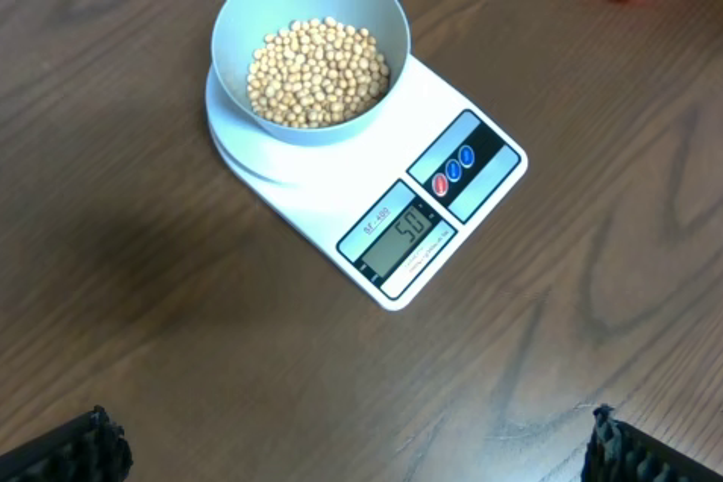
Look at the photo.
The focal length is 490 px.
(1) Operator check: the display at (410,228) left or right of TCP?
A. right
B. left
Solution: A.
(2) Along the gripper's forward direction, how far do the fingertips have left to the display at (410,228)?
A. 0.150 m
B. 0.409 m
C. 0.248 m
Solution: C.
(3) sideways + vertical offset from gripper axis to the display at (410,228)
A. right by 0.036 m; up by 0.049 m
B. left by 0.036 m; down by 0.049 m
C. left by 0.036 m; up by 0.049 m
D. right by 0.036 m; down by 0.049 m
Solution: D.
